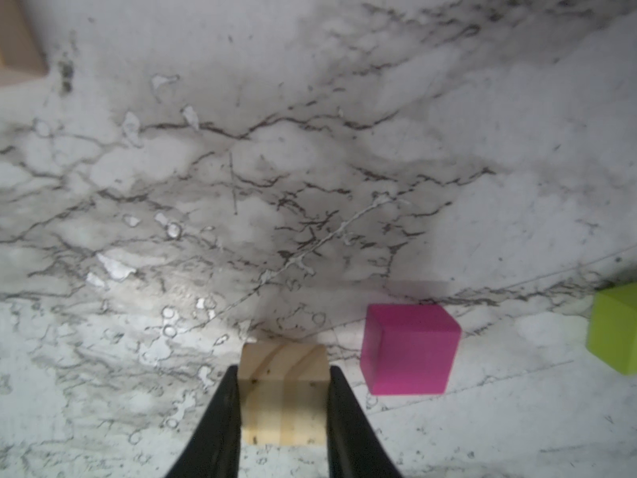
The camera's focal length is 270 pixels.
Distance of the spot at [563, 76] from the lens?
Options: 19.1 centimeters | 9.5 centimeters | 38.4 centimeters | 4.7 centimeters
9.5 centimeters
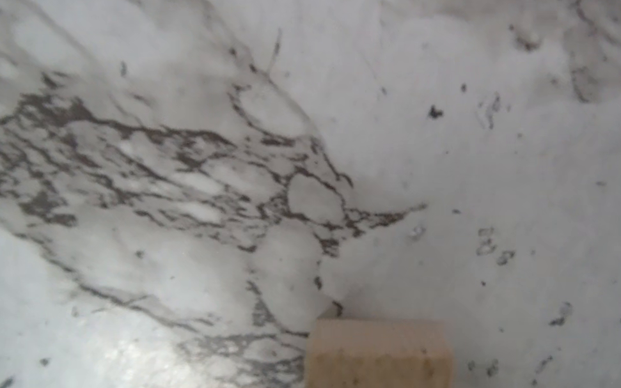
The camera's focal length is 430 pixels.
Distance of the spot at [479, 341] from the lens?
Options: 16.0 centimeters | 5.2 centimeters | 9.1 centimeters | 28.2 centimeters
9.1 centimeters
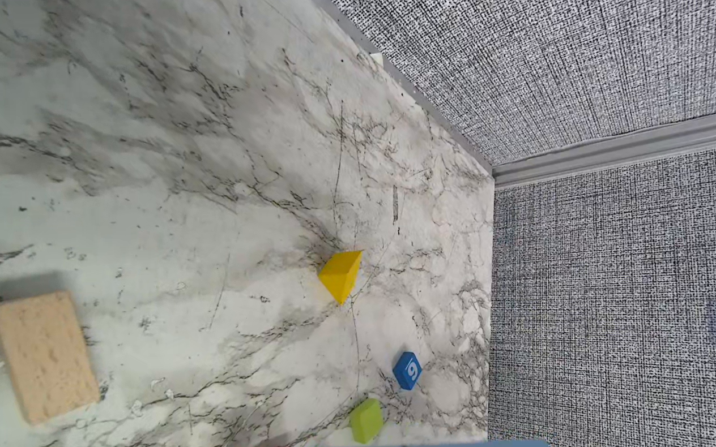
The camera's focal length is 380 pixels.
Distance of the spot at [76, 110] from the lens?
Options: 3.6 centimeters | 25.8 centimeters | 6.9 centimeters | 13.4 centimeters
25.8 centimeters
